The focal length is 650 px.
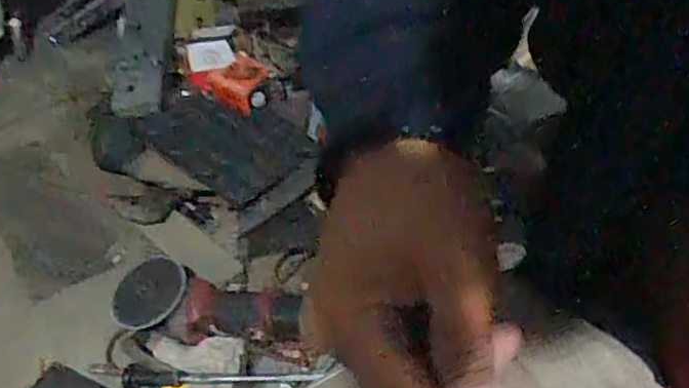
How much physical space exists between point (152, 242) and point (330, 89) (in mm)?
318

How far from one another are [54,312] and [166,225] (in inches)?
6.87

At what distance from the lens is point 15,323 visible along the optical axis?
31.54 inches

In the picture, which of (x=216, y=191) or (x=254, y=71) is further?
(x=254, y=71)

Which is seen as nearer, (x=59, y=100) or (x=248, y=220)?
(x=248, y=220)

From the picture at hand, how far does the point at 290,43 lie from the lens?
3.217 feet

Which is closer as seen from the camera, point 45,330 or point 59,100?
point 45,330

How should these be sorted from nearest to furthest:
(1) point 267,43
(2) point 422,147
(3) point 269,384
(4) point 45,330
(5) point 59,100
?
(2) point 422,147
(3) point 269,384
(4) point 45,330
(1) point 267,43
(5) point 59,100

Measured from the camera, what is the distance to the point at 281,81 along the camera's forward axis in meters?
0.942

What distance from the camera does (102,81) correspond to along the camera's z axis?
1.022 m

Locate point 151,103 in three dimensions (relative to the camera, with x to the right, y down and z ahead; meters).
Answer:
(-0.300, -0.141, 1.008)

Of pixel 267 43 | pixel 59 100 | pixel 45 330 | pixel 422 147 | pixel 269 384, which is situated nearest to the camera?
pixel 422 147

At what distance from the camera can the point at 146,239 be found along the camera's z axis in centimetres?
88.0

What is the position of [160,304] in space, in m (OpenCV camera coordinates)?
(-0.216, 0.129, 0.763)

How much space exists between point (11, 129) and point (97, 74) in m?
0.173

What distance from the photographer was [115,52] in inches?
39.63

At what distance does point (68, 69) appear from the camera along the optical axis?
103.2 cm

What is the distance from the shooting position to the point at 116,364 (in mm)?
757

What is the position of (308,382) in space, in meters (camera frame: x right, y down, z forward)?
(-0.040, 0.208, 0.716)

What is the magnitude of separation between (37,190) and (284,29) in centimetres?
42.9

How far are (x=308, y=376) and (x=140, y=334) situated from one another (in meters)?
0.204

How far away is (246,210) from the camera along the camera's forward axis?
90.2 centimetres

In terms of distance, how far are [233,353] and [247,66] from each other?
43.3 centimetres
